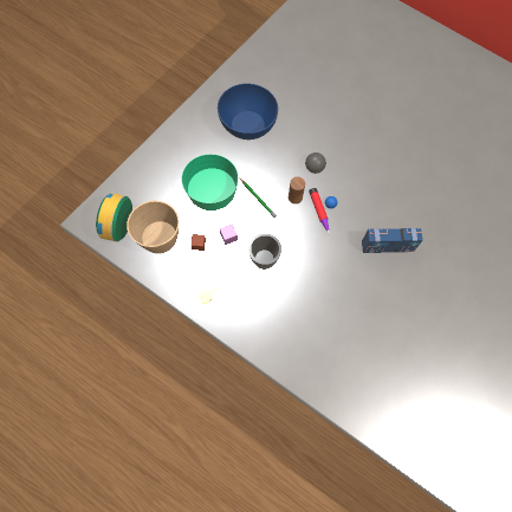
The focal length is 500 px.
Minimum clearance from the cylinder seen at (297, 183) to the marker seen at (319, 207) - 0.5in
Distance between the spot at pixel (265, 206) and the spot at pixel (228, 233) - 3.9in
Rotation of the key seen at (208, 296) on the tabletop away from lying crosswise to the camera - 36 degrees
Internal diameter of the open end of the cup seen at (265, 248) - 2.0in
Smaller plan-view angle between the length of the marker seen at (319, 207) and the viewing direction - 17 degrees
